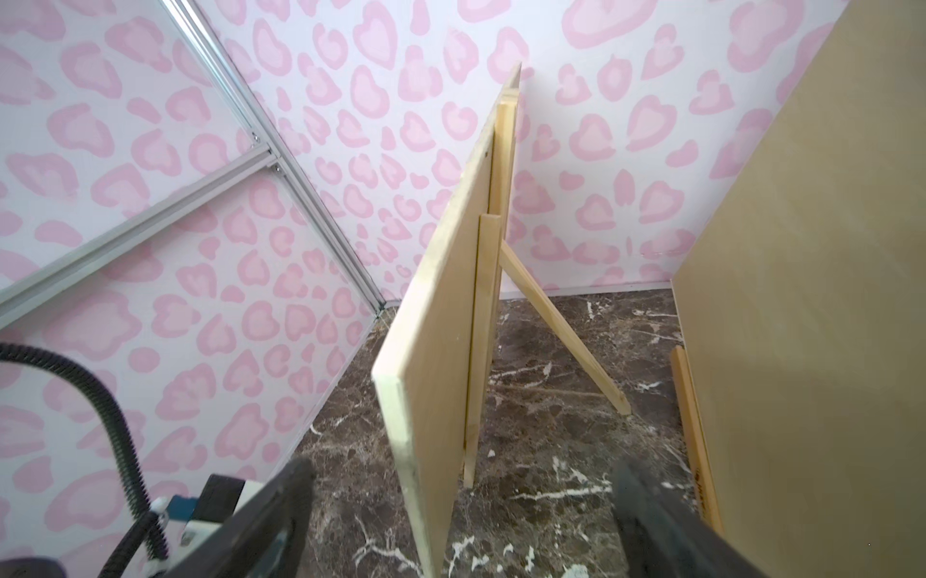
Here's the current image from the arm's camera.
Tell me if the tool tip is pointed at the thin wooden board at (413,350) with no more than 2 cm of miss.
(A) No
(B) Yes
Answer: (A)
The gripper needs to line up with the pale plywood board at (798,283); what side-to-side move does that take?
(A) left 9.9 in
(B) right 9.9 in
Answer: (B)
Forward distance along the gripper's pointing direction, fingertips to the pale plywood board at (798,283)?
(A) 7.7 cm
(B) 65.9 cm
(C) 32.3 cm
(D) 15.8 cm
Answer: (D)
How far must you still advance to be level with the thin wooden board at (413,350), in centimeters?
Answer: 0.8 cm
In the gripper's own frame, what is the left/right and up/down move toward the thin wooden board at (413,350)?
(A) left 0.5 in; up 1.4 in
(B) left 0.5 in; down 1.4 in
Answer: (A)
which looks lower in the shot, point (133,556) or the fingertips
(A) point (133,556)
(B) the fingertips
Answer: (A)
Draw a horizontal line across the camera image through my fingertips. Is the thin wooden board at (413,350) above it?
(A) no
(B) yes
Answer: (B)
